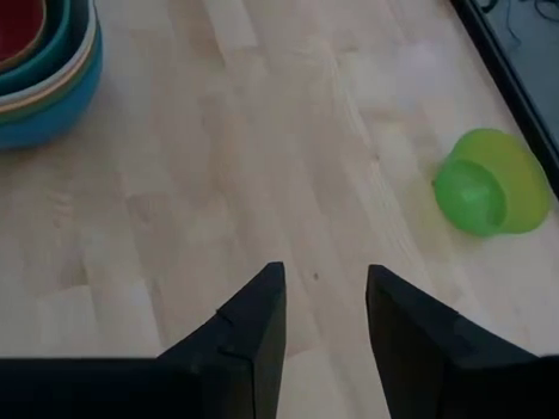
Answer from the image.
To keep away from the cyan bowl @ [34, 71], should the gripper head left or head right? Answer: right
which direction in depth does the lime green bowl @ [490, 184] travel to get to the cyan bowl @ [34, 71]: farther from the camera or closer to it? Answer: closer
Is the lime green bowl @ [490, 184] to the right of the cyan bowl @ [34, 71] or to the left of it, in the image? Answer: right
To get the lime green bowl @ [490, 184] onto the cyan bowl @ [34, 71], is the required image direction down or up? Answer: up
